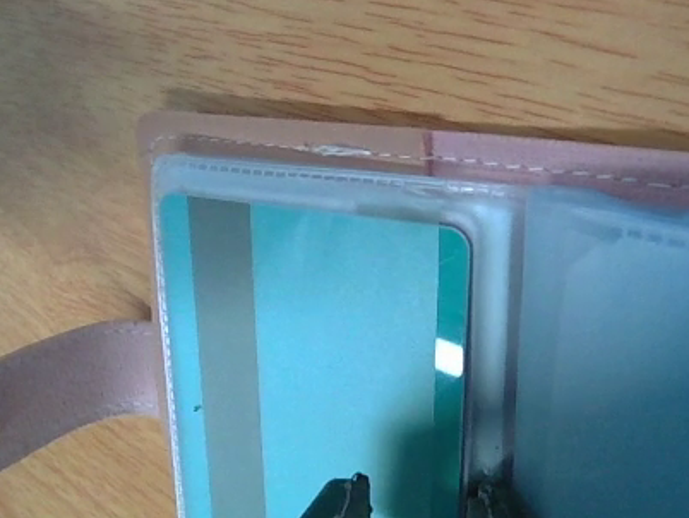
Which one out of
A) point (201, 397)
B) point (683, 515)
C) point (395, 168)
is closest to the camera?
point (683, 515)

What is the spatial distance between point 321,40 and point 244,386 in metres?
0.056

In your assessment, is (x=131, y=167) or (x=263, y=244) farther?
(x=131, y=167)

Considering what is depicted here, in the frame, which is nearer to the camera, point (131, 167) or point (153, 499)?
point (131, 167)

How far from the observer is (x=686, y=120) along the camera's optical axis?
6.9 centimetres

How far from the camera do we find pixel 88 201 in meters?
0.149

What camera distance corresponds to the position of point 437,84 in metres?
0.088

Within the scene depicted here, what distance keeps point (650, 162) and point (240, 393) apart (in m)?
0.074

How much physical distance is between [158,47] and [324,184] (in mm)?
49

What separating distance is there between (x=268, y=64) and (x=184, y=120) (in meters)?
0.024

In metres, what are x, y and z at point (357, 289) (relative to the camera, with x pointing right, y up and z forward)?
(0.002, -0.004, 0.094)

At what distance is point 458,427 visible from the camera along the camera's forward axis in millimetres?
88

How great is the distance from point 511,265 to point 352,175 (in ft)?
0.087

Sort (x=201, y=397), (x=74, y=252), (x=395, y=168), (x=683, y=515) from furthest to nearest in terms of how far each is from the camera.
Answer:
(x=74, y=252), (x=201, y=397), (x=395, y=168), (x=683, y=515)

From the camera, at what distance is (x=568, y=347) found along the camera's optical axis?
0.077m

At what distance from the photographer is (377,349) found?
94 millimetres

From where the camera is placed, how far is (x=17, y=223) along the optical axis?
0.562 feet

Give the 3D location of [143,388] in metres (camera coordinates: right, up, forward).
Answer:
(-0.041, -0.027, 0.142)

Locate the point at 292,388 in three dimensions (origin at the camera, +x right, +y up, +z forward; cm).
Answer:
(-0.8, -2.0, 10.6)

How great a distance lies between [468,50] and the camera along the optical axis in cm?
8.4

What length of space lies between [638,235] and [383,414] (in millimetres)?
44

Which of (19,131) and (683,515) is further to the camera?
(19,131)

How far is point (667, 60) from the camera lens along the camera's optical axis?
0.069 m
